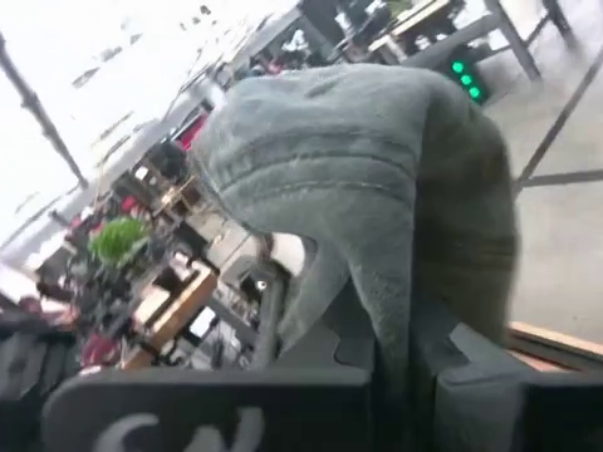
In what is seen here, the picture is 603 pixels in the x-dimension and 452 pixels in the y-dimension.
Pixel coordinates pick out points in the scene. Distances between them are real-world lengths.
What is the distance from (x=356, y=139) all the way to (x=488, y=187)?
59 mm

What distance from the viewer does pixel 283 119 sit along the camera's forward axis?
0.10 meters

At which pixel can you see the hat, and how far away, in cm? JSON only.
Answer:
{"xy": [354, 165], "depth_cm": 8.8}

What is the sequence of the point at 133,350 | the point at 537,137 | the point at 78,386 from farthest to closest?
the point at 537,137
the point at 133,350
the point at 78,386

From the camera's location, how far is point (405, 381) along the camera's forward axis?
77mm

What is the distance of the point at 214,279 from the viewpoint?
70.45 inches

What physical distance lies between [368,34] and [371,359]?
4.06 meters

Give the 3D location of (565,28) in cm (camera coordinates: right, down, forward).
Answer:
(204.2, -153.0, 293.6)

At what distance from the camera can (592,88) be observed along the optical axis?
7.053 feet

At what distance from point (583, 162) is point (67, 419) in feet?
7.35

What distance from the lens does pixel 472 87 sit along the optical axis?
298.4cm

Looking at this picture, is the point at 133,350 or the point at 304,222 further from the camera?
the point at 133,350

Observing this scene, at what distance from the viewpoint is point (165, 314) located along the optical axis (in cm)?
173.3

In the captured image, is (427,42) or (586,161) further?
(427,42)

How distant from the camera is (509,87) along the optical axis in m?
2.92

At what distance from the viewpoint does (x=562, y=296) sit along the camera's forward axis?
1.40m

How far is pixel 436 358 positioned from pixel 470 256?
7.3cm

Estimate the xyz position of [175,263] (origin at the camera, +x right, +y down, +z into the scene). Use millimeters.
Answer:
(-637, 189, 2158)
